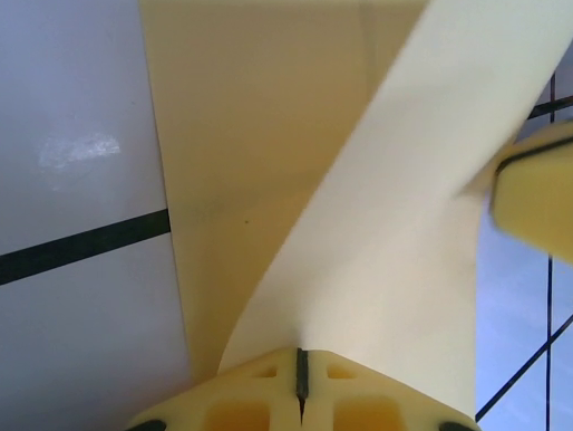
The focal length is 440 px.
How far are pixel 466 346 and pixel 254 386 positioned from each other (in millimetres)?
94

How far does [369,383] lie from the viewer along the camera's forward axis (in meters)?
0.075

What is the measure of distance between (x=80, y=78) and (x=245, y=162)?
3.0 cm

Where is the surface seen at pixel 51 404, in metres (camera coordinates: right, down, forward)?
(-0.035, 0.028, 0.067)

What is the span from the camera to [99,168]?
0.066 meters

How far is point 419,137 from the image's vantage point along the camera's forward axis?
0.111 metres

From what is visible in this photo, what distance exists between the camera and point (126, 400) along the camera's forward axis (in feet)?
0.242

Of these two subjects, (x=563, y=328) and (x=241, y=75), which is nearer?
(x=241, y=75)

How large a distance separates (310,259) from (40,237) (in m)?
0.051

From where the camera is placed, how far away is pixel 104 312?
0.228 ft

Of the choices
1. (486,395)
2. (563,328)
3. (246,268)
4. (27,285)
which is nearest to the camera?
(27,285)

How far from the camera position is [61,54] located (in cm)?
6.1

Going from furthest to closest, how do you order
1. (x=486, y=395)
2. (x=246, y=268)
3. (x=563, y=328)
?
(x=563, y=328) > (x=486, y=395) > (x=246, y=268)

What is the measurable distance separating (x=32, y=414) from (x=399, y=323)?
0.279 feet

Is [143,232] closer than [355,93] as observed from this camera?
Yes

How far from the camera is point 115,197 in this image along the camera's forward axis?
6.8 cm

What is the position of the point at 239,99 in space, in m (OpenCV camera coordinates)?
(-0.008, -0.021, 0.079)

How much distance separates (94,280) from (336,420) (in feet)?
0.143

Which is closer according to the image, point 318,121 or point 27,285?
point 27,285

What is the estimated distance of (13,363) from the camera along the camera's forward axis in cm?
6.3

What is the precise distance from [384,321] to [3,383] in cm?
8.2

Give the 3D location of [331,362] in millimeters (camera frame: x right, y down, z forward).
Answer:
(9, 28, 84)

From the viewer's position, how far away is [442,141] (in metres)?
0.117
